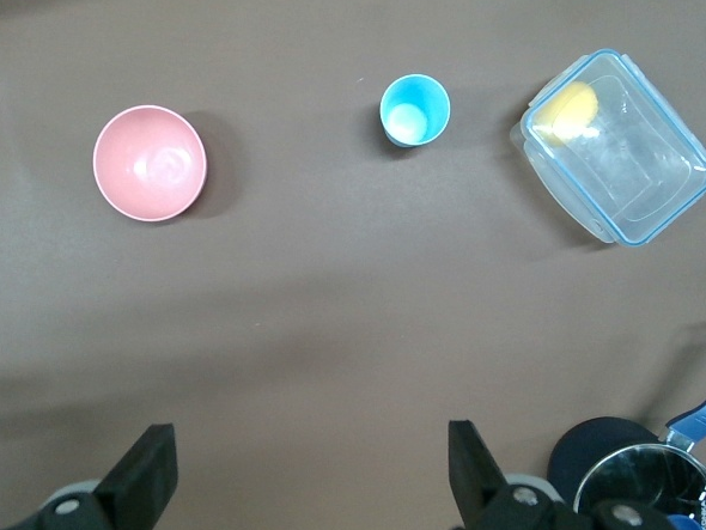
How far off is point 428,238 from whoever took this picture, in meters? 0.595m
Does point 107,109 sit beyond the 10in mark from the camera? yes
